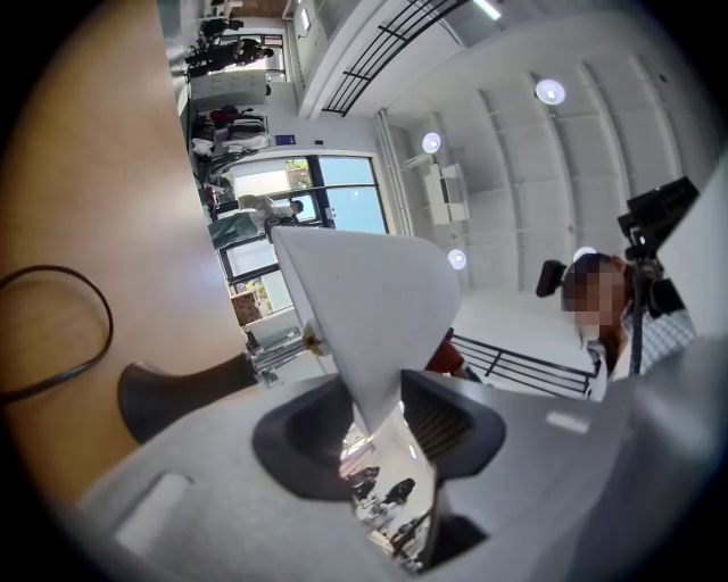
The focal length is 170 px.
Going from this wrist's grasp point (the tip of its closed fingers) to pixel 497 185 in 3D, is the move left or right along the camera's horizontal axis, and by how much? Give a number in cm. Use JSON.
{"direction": "right", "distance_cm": 317.5}

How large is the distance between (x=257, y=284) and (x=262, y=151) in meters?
2.75

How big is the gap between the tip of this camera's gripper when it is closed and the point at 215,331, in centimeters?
48.0

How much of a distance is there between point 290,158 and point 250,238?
2.07m

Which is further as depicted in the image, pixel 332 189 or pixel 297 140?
pixel 332 189

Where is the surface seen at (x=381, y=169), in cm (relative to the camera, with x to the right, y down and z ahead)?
(28.3, -336.4, 425.5)

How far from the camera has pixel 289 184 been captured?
3268 millimetres

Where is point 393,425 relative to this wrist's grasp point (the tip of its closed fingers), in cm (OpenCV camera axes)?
(76.3, 486.7, 508.1)

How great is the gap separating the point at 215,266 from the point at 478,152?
559.7 cm

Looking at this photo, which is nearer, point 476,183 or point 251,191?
point 251,191

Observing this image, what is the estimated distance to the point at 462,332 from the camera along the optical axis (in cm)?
341.6

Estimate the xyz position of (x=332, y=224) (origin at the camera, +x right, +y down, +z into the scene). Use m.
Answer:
(-0.929, -1.556, 3.913)

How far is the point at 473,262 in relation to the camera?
456.0 centimetres

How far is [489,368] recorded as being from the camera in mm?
2178

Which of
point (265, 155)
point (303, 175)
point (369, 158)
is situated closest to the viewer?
point (265, 155)

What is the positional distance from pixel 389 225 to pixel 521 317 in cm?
414.2

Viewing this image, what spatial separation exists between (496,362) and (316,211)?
4615 mm

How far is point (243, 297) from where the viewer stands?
2.65m

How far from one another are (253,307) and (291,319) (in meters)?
0.86

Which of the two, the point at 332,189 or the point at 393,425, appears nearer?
the point at 332,189

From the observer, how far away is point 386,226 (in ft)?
16.02

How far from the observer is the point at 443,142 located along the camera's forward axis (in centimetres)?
383.6

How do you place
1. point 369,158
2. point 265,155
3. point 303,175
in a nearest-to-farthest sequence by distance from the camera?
point 265,155 < point 303,175 < point 369,158

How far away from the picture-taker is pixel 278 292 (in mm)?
3437

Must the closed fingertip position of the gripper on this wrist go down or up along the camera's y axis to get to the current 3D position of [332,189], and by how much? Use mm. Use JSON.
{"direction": "up", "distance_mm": 2529}

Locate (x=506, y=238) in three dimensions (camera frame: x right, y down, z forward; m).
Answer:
(3.476, -1.318, 3.653)

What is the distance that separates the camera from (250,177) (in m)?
2.77
